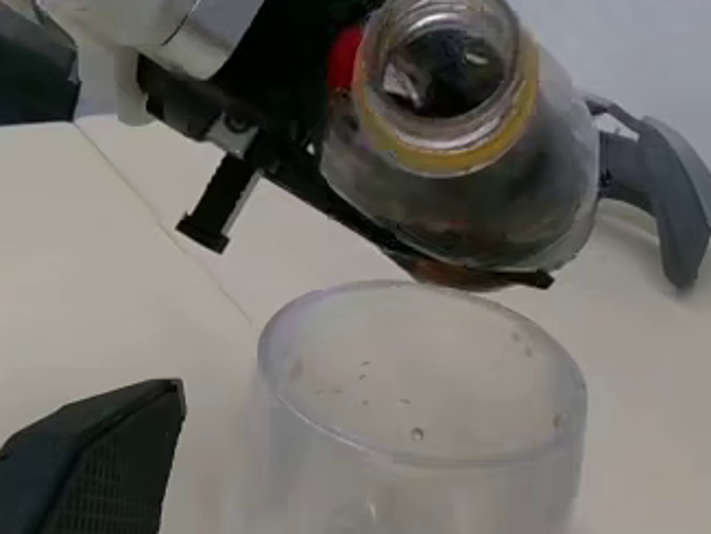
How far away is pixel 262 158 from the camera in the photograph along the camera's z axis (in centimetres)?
20.6

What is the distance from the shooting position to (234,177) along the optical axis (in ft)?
0.705

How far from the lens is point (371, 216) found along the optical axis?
0.590 ft

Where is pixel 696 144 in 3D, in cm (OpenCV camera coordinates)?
(27.7, -9.8, 68.7)

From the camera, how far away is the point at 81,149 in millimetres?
671

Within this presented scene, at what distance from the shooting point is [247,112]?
194 millimetres

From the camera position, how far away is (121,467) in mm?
82

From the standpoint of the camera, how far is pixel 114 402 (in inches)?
3.51

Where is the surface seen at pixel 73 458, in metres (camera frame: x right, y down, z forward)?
(-0.024, 0.017, 0.073)

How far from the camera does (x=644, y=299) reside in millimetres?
560

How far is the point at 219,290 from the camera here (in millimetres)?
499
